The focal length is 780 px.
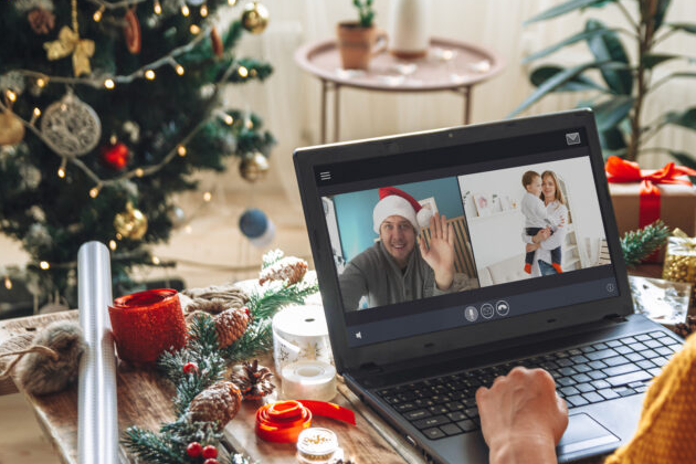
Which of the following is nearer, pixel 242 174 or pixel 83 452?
pixel 83 452

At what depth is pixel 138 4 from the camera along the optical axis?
1.88 metres

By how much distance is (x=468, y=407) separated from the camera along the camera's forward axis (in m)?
0.80

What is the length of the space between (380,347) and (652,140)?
2567 mm

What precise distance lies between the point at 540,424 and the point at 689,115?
177 cm

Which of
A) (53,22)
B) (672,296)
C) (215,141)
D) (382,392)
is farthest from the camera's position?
(215,141)

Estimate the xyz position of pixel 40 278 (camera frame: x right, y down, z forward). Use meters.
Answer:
(-0.75, 0.11, 1.90)

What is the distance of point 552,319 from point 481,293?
10 centimetres

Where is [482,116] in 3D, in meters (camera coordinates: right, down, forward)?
(0.56, -0.48, 3.28)

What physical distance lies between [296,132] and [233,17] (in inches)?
20.2

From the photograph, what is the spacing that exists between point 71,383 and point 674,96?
9.03 ft

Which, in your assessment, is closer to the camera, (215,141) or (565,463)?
(565,463)

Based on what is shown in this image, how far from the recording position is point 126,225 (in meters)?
1.85

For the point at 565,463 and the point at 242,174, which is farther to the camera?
the point at 242,174

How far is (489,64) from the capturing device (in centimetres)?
240

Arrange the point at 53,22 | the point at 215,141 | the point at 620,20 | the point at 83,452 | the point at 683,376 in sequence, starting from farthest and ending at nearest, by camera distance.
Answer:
1. the point at 620,20
2. the point at 215,141
3. the point at 53,22
4. the point at 83,452
5. the point at 683,376

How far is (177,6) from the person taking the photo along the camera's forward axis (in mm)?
1856

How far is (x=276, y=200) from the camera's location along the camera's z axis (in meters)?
3.17

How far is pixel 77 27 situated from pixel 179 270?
41.8 inches

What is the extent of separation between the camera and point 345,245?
2.88 feet

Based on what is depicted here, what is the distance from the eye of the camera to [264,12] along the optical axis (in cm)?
197

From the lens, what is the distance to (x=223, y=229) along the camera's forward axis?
2.98 metres

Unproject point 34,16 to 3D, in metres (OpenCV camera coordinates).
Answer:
(-0.65, -0.45, 1.64)
